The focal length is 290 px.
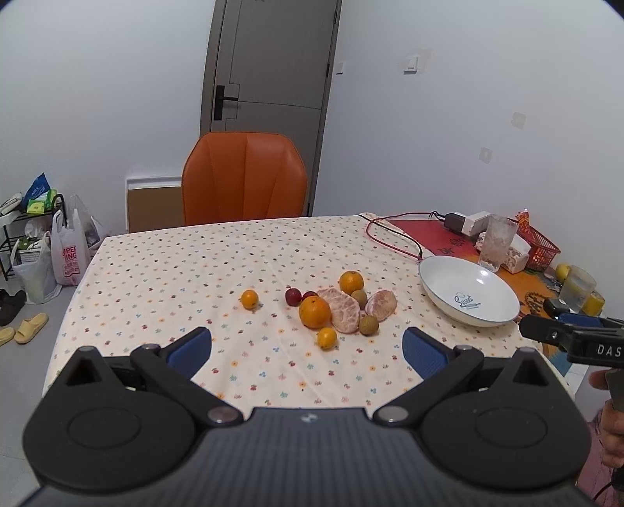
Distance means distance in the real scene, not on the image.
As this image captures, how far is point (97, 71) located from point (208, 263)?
1790 mm

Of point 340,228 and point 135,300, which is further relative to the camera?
point 340,228

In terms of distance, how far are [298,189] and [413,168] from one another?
1.989 feet

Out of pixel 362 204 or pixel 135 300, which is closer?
pixel 135 300

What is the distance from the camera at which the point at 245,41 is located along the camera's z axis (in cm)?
147.5

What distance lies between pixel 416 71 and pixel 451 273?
116.4cm

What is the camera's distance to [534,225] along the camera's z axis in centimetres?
77.6

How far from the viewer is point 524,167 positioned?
0.77 metres

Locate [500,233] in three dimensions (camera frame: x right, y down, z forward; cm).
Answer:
(44.5, -6.4, 56.6)

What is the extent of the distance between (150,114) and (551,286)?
2165mm

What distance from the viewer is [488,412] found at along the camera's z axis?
0.05 metres

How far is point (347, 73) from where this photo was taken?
1.65 meters

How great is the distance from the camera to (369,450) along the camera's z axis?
4.8cm

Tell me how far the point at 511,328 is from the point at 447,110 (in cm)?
102.8

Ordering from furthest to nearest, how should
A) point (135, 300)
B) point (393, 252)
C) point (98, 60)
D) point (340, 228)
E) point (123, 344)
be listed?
point (98, 60), point (340, 228), point (393, 252), point (135, 300), point (123, 344)

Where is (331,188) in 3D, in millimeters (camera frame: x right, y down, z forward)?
(163, -515, 2045)

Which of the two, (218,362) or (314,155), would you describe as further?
(314,155)

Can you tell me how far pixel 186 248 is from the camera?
53.0cm

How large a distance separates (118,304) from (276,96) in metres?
1.86

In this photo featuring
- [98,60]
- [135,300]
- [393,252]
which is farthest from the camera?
[98,60]

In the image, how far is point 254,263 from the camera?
1.682 feet

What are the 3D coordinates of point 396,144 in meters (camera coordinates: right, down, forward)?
(0.459, -0.603, 1.376)

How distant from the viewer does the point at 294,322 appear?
390 mm
